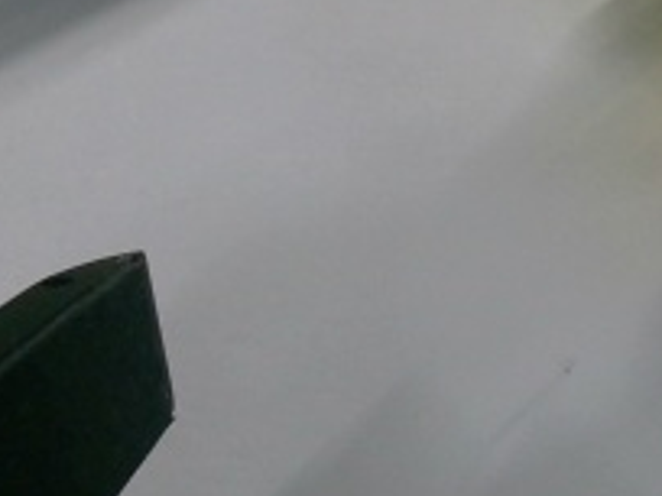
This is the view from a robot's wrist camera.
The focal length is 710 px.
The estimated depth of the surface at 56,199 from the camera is 7.0 in.
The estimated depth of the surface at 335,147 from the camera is 6.9 in.
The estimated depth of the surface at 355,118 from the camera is 7.1 in.
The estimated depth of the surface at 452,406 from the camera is 5.2 in.
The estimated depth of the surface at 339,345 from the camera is 5.7 in.
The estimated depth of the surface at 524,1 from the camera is 7.7 in.
